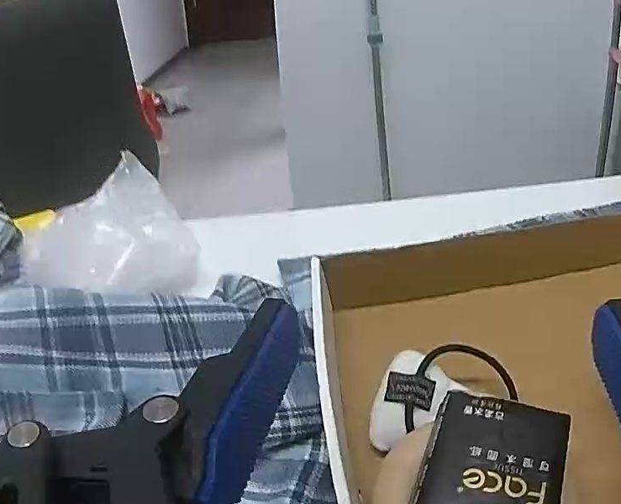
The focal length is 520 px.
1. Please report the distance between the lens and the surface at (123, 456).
It's 8 cm away.
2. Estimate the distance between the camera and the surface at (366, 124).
It's 133 cm away.
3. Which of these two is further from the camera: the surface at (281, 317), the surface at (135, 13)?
the surface at (135, 13)
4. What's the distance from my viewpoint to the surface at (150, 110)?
I'd say 229 cm.
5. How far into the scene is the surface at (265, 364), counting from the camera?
Looks like 11 cm.
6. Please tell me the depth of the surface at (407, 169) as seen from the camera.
That's 139 cm.
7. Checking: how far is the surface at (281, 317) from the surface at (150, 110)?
roughly 239 cm
